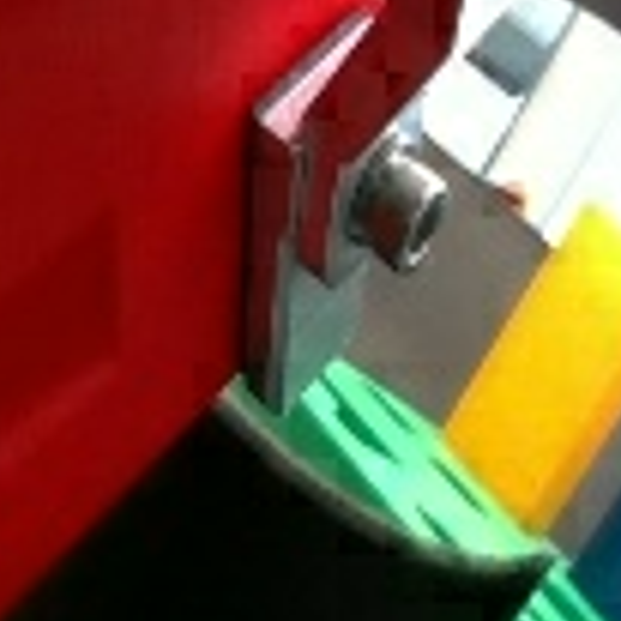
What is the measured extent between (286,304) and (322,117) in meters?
0.020

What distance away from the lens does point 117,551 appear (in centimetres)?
16.4

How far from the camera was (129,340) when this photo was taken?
116mm

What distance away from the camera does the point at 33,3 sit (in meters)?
0.089

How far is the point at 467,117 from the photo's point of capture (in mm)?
2495

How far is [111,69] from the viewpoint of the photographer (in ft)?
0.326

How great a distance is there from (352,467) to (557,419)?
181 mm

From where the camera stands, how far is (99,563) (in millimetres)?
165

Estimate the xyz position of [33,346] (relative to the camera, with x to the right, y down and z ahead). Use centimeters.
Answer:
(-3.1, 0.3, 10.3)

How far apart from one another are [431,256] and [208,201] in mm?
499

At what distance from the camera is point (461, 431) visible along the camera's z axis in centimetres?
42.9

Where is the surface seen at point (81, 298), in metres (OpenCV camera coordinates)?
(-0.026, -0.001, 0.107)

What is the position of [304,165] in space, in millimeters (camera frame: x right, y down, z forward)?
(-1, -13, 120)

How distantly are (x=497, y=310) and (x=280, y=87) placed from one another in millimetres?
485

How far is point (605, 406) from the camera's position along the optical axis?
1.339ft

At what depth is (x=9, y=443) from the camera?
0.104 metres

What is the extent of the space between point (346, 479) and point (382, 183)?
5.41 inches
